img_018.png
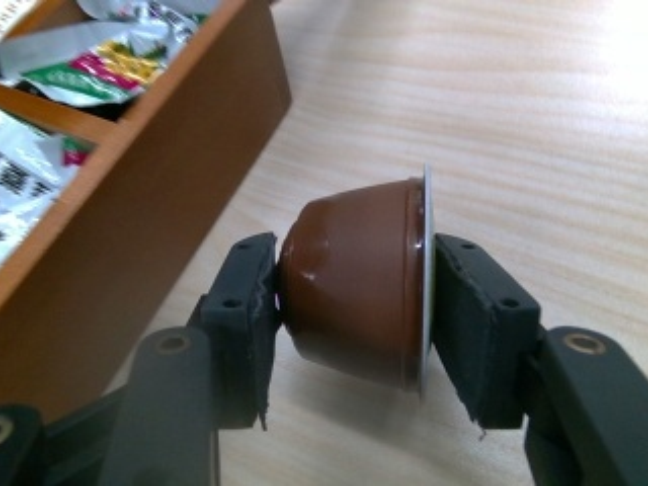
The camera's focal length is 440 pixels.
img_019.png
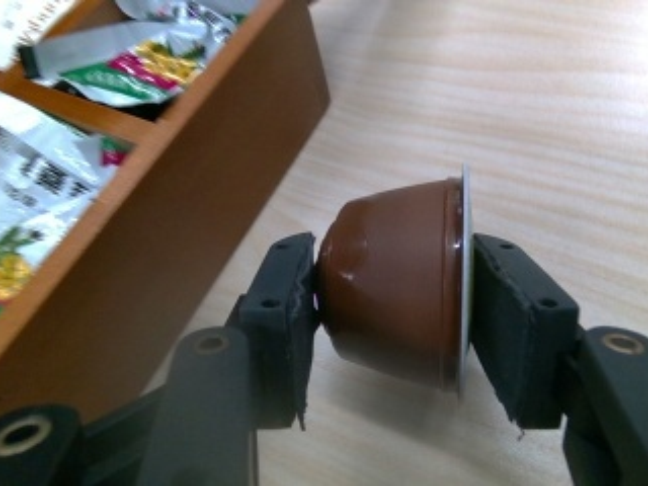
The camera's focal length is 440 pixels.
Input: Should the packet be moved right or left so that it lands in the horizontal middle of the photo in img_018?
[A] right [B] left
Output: [A] right
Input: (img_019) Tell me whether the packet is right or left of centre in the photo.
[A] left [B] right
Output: [A] left
